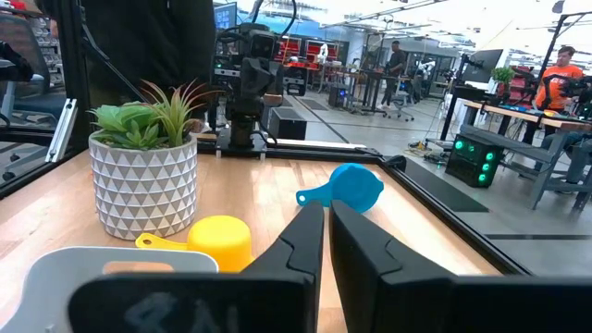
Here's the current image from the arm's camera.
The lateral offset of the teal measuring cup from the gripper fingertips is 8.3 cm to the right.
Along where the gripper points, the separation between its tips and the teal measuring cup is 36.2 cm.
